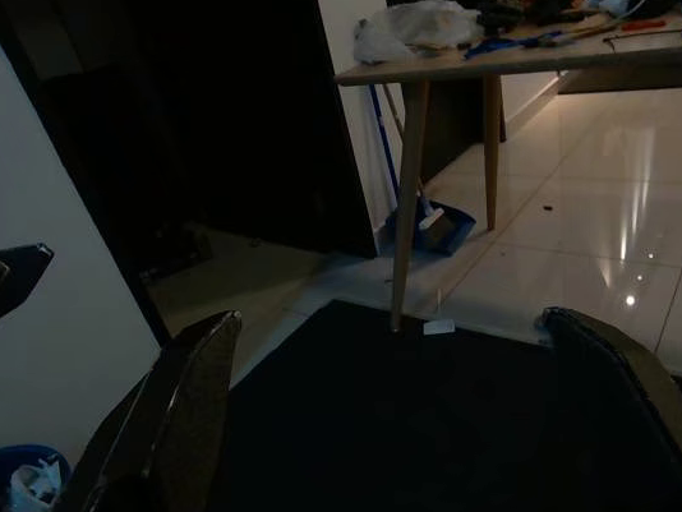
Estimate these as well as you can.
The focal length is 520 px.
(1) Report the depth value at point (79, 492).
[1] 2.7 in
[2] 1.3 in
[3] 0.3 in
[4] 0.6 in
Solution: [1] 2.7 in
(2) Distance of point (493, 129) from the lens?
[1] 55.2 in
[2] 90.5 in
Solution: [1] 55.2 in
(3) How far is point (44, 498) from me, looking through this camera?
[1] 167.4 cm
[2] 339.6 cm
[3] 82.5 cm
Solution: [3] 82.5 cm
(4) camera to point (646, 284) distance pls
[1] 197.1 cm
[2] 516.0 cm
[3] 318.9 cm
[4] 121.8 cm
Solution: [4] 121.8 cm
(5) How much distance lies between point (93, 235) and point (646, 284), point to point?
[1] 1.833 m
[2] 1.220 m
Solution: [2] 1.220 m
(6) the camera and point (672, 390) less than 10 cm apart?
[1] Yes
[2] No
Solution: [1] Yes
